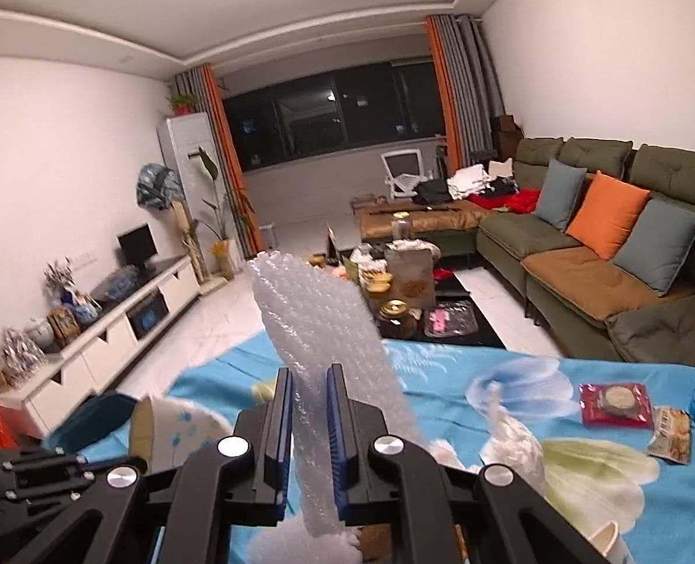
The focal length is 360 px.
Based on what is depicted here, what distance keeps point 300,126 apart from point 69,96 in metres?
3.12

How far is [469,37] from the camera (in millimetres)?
3058

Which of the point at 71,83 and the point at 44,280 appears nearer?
the point at 44,280

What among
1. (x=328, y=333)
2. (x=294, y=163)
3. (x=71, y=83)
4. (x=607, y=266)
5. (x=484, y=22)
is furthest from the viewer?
(x=294, y=163)

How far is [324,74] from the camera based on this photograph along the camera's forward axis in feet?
13.97

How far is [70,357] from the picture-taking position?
1.45 meters

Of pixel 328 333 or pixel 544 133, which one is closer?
pixel 328 333

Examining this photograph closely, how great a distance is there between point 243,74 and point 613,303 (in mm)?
4793

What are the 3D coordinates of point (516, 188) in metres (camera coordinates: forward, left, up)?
(2.582, -1.365, 0.741)

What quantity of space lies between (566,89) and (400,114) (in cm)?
271.9

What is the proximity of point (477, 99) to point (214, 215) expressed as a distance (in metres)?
3.04

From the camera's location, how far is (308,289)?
0.516 feet

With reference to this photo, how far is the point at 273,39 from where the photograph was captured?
306.9 centimetres

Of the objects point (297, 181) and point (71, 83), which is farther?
point (297, 181)

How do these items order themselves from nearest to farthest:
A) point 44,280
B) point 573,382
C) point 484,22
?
point 573,382 → point 44,280 → point 484,22

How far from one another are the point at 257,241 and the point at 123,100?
7.074 feet

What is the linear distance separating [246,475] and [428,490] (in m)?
0.04

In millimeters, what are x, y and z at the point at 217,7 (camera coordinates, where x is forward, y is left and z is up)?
(2150, 975, 2272)

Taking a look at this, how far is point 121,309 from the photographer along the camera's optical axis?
196.1 centimetres

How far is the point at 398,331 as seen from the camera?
107.1cm

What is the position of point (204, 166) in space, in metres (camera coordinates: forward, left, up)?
(3.176, 1.366, 1.141)

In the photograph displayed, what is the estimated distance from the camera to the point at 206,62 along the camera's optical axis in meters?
3.19

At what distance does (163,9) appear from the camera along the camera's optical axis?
6.096 ft
